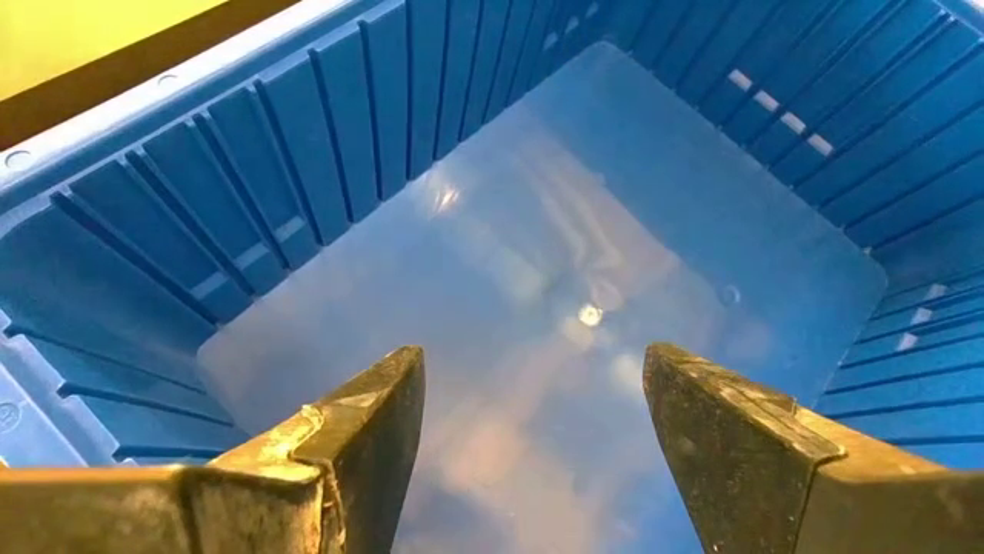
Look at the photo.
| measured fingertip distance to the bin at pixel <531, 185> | 29.1 centimeters |
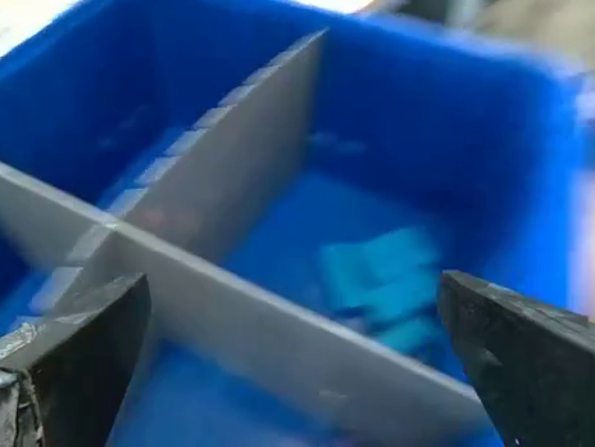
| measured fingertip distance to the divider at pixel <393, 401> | 17.4 centimeters |
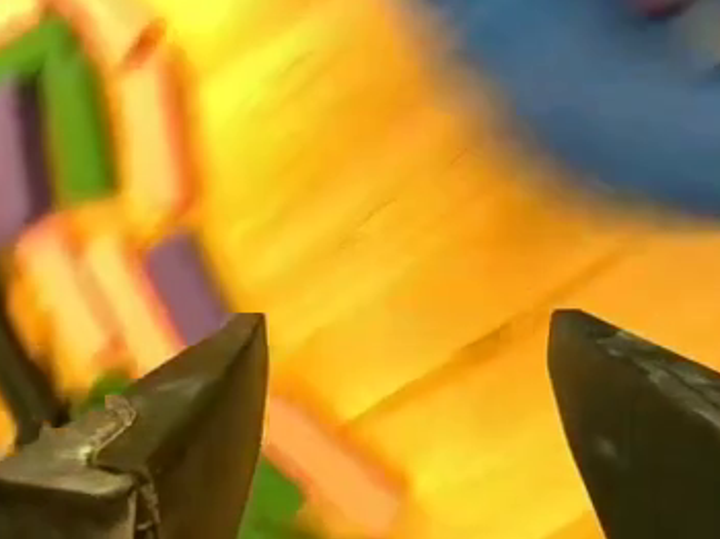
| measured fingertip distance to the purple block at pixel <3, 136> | 31.1 centimeters |
